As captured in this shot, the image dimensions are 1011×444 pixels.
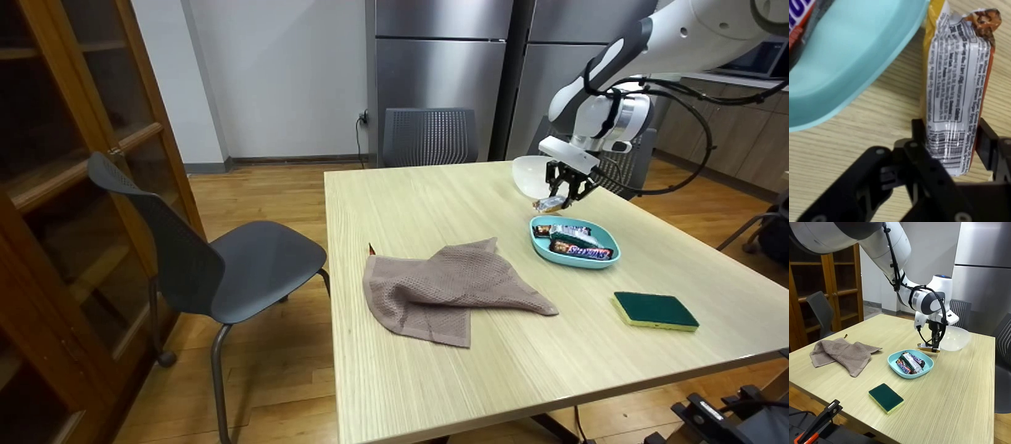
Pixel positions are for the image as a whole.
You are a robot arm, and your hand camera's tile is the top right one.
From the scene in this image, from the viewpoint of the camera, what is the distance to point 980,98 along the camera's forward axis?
133 millimetres

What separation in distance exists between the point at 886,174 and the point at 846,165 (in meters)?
0.106

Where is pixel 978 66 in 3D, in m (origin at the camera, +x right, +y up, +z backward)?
(0.043, 0.024, -0.122)

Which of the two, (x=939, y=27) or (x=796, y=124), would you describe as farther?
(x=796, y=124)

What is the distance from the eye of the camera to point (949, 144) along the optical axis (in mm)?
148

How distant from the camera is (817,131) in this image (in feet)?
0.643

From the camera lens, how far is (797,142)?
197 mm

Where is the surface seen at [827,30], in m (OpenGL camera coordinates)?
(-0.053, 0.059, -0.166)

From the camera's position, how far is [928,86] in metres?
0.131

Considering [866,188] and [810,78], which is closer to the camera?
[866,188]

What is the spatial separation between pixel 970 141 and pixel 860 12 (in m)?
0.120

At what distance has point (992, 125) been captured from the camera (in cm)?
22.0

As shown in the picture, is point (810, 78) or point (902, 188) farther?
point (902, 188)

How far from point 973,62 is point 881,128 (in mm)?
108

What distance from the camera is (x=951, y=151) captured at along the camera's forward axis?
0.150 metres

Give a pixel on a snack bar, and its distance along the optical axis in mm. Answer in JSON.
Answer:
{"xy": [954, 89], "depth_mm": 130}

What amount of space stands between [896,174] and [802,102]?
10.2 centimetres

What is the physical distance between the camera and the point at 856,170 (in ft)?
0.340
